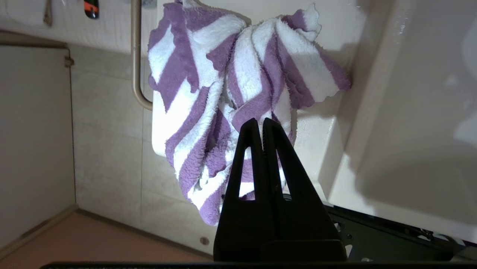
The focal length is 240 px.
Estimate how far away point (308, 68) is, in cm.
22.1
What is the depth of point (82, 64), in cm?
135.9
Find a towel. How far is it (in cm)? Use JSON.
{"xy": [231, 86], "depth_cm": 23.0}
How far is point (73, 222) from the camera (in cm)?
155.0
